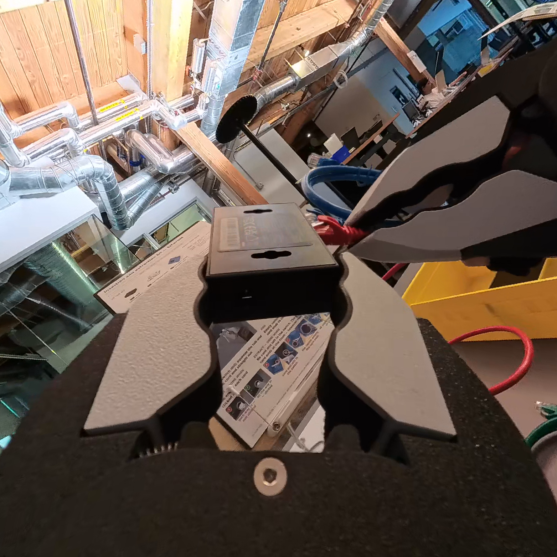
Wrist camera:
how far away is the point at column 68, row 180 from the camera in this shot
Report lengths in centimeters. 240.7 centimeters
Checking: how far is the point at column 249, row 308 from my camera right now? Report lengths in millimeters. 119 millimeters
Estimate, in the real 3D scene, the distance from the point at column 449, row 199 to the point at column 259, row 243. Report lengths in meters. 0.116 meters
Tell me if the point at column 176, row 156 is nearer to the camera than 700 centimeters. Yes
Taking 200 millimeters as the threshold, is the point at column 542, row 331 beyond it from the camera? Yes
